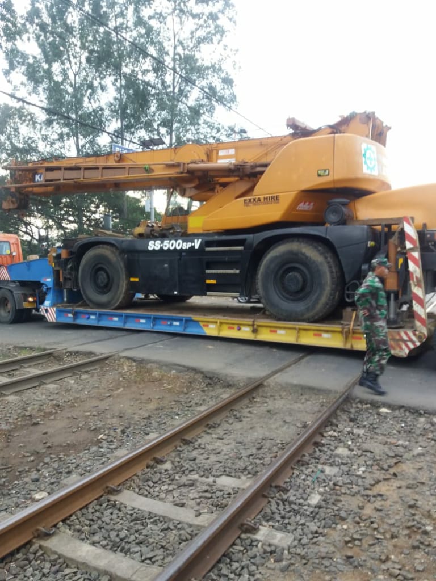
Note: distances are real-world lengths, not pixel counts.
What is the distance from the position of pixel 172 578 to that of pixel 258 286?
649 centimetres

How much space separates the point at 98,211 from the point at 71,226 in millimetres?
1655

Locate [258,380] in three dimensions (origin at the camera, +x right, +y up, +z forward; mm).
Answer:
(548, -1232, 6500)

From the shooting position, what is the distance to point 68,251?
37.7 feet

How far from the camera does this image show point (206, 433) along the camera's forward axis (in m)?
4.71

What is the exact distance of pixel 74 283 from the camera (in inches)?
456

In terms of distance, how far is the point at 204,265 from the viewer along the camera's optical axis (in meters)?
9.41

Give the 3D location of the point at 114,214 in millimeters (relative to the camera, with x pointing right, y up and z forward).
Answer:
(-5757, 4266, 26531)

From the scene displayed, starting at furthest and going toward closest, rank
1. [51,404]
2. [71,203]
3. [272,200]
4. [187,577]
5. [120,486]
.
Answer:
[71,203] > [272,200] > [51,404] > [120,486] > [187,577]

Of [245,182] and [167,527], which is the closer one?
[167,527]

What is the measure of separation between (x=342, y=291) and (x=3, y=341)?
6.92 metres

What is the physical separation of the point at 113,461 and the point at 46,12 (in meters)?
28.0

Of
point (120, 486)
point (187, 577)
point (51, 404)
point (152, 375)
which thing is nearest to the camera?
point (187, 577)

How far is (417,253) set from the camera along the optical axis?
682cm

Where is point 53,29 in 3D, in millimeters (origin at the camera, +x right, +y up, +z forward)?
(-8721, 13825, 25109)

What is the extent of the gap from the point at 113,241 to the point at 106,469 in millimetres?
7527

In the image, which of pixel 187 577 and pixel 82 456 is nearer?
pixel 187 577

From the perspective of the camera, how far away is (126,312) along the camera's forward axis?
10.4 meters

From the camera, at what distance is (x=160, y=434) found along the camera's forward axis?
4578mm

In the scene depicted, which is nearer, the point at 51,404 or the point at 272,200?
the point at 51,404

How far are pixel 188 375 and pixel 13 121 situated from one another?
2278 cm

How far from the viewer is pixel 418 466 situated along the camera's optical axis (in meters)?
3.96

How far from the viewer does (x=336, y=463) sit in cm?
400
